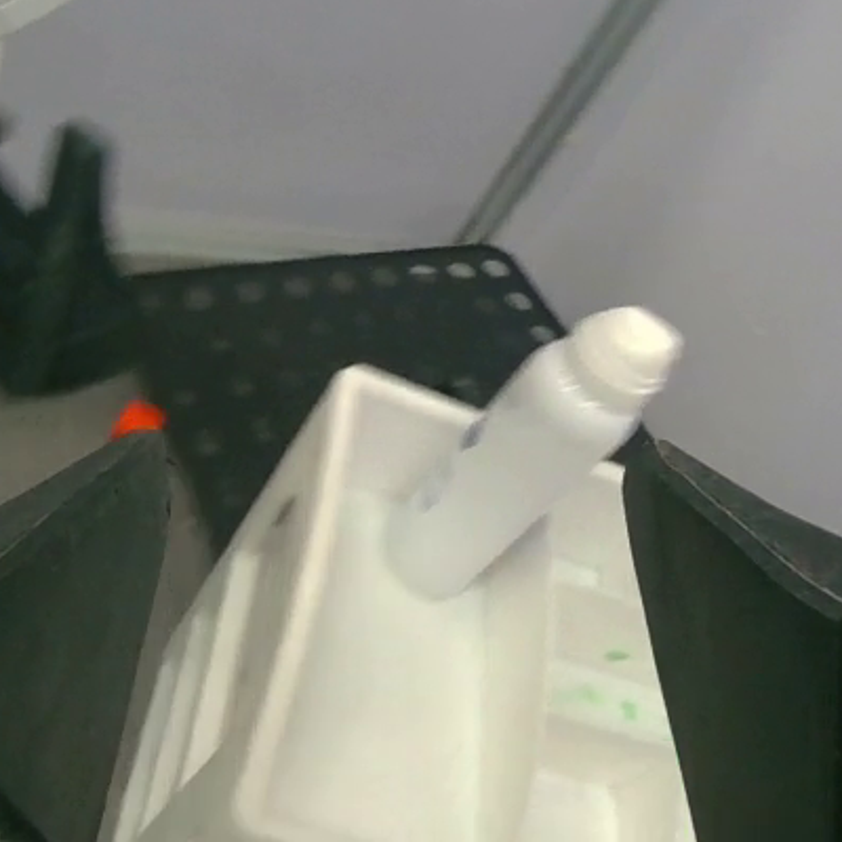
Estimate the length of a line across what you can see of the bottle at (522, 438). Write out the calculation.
Real span ≈ 4.1 cm
Edge pixels: (491, 406), (571, 487)
Span in pixels = √((571 − 491)² + (487 − 406)²) = 114 px
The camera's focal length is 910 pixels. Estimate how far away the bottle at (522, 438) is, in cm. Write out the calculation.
Depth = focal length × real span / span in pixels = 910 × 4.1 / 114 = 32.7 cm
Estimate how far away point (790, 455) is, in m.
0.672
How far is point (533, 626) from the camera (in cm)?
34.8
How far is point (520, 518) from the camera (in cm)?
34.5
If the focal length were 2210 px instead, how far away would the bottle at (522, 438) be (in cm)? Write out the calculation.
Depth = focal length × real span / span in pixels = 2210 × 4.1 / 114 = 79.5 cm
